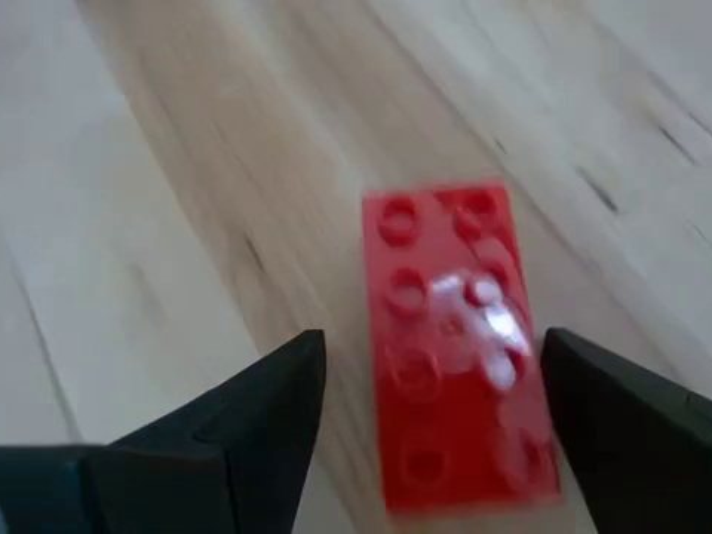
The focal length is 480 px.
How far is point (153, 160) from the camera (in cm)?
13.1
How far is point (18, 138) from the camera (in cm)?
13.5
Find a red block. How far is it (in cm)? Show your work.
Pixel: (466, 435)
Opposite edges: (442, 187), (472, 503)
Span in the image = √((472 − 442)² + (503 − 187)²) = 317 px
Actual span ≈ 6.2 cm
Distance from the camera = focal length × actual span ÷ span in the image = 480 × 6.2 ÷ 317 = 9.4 cm
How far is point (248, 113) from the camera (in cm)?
13.5
